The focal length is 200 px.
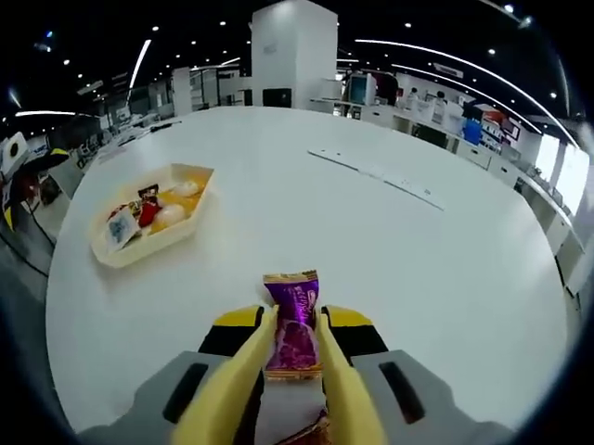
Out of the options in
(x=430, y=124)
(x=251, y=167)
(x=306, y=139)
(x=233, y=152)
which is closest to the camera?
(x=251, y=167)

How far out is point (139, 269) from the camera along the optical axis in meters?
0.157

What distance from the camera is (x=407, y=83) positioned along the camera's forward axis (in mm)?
4452

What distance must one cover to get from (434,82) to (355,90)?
518.7 centimetres

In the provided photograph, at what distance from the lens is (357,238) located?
20.1cm

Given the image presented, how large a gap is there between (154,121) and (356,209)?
6043 mm

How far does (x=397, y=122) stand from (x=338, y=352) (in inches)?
99.43

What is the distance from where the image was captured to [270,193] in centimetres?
27.0

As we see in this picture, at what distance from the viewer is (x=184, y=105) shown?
190.80 inches

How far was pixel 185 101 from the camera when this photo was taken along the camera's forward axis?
15.771ft

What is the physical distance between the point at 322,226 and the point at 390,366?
0.175 m

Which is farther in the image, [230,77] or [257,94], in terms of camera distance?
[230,77]

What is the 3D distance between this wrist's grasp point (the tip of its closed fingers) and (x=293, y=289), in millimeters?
15

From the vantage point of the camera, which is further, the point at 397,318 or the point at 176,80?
the point at 176,80

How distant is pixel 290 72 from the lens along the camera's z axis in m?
2.213

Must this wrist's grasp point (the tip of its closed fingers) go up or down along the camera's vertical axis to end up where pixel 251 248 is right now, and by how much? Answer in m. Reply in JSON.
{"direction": "up", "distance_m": 0.030}

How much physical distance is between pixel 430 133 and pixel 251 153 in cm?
309.0

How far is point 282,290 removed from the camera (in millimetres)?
129

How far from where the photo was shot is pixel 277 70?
7.602 ft

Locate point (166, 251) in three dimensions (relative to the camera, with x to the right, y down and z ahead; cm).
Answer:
(-13.8, 3.1, 17.9)

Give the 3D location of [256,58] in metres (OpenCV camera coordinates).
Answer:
(-0.628, -2.754, 2.373)

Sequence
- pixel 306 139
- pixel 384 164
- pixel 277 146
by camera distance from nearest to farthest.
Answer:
pixel 384 164 → pixel 277 146 → pixel 306 139

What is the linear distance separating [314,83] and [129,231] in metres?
3.215

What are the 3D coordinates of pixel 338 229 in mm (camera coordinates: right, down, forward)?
(49, 7, 213)

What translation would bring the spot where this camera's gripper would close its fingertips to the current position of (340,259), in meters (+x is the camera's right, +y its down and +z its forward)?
(0.032, -0.022, 0.052)

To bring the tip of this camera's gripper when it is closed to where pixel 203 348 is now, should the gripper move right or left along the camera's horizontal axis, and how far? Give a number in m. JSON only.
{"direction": "left", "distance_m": 0.048}

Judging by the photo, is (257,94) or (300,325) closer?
(300,325)
